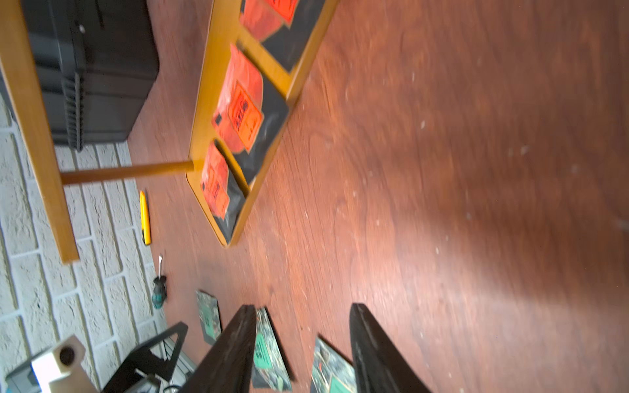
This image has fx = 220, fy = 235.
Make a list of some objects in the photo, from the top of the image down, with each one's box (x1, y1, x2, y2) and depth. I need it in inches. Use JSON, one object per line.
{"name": "black and red packet", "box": [240, 0, 325, 72], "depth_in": 5.9}
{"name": "black plastic case", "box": [22, 0, 159, 150], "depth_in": 11.9}
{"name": "black and red packet", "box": [212, 44, 289, 185], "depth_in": 7.4}
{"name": "black and red packet", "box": [201, 141, 245, 243], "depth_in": 9.4}
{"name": "yellow utility knife", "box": [140, 191, 151, 245], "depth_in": 22.5}
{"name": "screwdriver", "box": [151, 254, 167, 309], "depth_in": 21.6}
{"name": "green and black packet", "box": [197, 290, 222, 345], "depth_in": 14.4}
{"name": "green and black packet", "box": [251, 308, 292, 391], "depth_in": 10.1}
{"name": "green and black packet", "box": [310, 337, 357, 393], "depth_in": 7.4}

